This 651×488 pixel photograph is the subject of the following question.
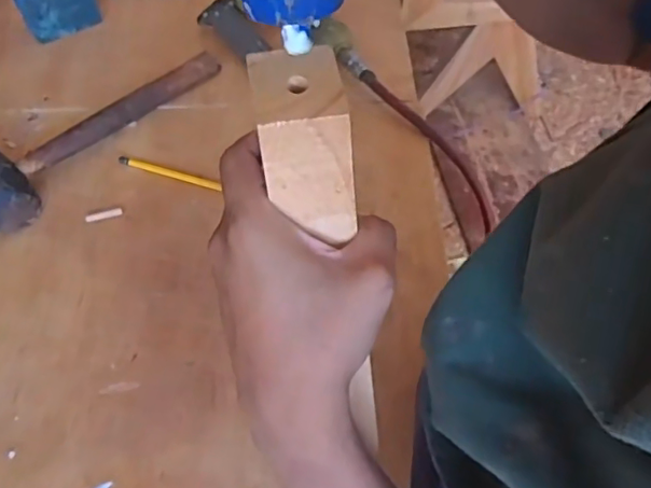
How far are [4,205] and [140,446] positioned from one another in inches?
10.95

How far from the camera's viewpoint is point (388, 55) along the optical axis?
769mm

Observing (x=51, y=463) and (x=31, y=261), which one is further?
(x=31, y=261)

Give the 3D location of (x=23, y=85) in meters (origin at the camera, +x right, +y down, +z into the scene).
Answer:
(-0.376, -0.197, 0.744)

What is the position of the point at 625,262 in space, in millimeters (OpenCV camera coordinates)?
(89, 5, 179)

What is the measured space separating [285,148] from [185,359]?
353 millimetres

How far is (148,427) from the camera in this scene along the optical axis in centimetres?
53.5

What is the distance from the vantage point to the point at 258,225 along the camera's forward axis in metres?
0.28

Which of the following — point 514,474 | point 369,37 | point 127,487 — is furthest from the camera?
point 369,37

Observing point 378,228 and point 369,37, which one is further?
point 369,37

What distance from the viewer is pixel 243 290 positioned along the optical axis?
0.28 m

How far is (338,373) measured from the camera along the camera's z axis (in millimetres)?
276

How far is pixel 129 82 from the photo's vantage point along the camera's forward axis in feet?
2.45

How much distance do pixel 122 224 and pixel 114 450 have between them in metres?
0.24

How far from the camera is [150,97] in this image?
0.71 meters

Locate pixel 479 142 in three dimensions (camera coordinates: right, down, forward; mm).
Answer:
(445, -294, 1737)

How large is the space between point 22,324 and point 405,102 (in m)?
0.49

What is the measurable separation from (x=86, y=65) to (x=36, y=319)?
34.9cm

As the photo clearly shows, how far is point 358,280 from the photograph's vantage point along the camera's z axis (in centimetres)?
27.7

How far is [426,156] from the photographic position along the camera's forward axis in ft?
2.33

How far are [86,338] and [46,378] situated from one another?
0.161 feet

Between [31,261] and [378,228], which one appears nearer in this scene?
[378,228]

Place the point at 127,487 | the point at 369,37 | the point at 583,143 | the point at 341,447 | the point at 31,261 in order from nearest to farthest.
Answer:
the point at 341,447
the point at 127,487
the point at 31,261
the point at 369,37
the point at 583,143
